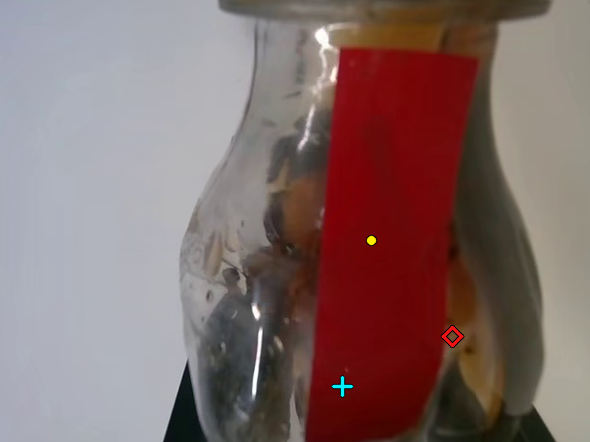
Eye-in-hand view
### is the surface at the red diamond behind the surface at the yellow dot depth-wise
No.

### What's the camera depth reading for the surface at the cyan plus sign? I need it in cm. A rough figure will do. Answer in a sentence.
The camera is separated from the surface at the cyan plus sign by 6 centimeters.

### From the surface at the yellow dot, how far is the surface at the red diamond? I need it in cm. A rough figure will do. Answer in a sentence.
A straight line from the surface at the yellow dot to the surface at the red diamond would be 4 centimeters long.

